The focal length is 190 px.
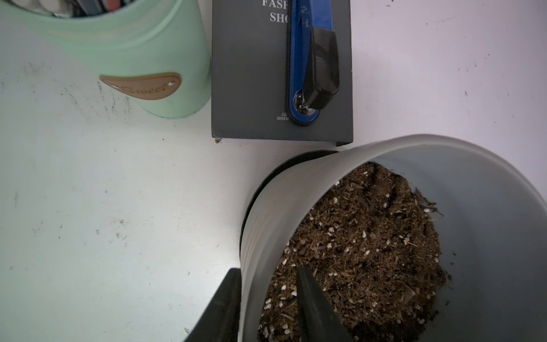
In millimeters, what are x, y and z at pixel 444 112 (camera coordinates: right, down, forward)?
(284, -86, 312)

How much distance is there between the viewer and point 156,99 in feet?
0.580

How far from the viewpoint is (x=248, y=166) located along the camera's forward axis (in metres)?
0.255

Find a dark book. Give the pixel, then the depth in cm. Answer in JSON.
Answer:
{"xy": [251, 89], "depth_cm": 21.7}

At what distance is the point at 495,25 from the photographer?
33.8 centimetres

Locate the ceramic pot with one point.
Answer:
(487, 207)

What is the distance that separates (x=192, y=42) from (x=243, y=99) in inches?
2.89

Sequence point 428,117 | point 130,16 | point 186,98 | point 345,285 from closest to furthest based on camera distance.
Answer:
1. point 130,16
2. point 345,285
3. point 186,98
4. point 428,117

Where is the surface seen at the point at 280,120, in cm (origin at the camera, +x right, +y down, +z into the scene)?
(1.2, -5.2, 22.2)

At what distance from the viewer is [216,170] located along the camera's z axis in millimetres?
247

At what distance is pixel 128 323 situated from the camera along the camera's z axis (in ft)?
0.740

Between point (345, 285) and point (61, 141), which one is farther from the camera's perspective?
point (61, 141)

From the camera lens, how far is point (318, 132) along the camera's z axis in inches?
9.06

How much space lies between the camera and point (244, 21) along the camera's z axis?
0.713 feet

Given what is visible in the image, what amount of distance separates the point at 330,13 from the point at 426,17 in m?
0.251

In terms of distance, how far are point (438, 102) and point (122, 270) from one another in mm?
504

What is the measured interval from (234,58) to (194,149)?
112 mm

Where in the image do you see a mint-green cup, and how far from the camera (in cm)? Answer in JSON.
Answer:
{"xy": [133, 44], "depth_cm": 11.2}

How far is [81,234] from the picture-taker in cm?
22.0

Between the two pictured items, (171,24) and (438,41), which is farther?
(438,41)
